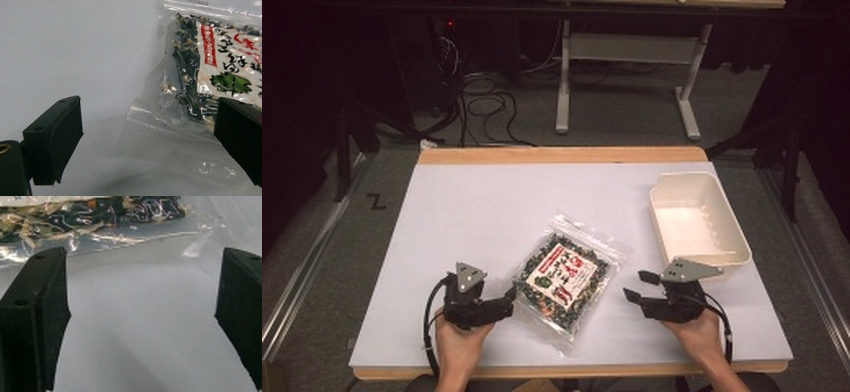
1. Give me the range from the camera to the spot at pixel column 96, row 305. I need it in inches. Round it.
It's roughly 6 inches from the lens.
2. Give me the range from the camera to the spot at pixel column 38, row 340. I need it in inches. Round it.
It's roughly 3 inches from the lens.
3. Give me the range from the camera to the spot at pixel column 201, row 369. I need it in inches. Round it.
It's roughly 6 inches from the lens.
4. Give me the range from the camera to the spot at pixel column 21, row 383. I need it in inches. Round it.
It's roughly 3 inches from the lens.
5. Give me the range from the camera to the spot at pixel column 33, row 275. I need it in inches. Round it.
It's roughly 3 inches from the lens.
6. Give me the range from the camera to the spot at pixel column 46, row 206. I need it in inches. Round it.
It's roughly 7 inches from the lens.
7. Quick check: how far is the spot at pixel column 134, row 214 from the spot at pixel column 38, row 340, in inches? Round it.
5 inches or so.
